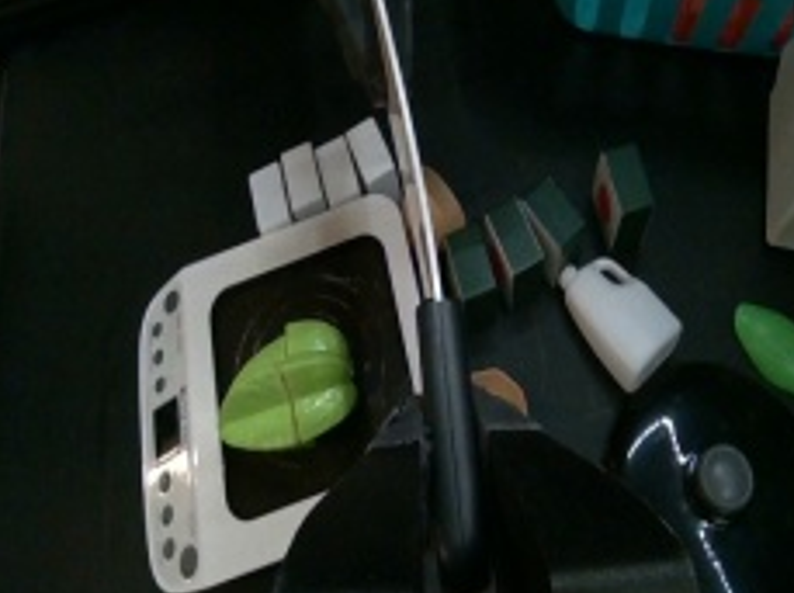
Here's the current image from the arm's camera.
How wide must the gripper open to fit around the fruit near 289,383?
(A) 5.0 cm (B) 8.6 cm (C) 14.9 cm
Answer:
A
Distance of the fruit near 289,383 from the lens?
(A) 27.6 cm (B) 16.1 cm (C) 9.4 cm (D) 47.2 cm
Answer:
A
